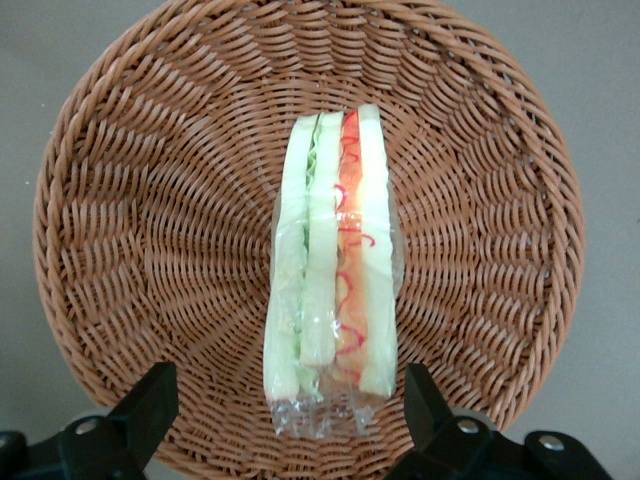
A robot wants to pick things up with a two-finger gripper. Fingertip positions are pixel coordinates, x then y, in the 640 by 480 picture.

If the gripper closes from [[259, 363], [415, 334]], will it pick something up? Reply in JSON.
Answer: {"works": true}

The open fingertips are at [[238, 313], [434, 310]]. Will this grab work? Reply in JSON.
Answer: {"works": true}

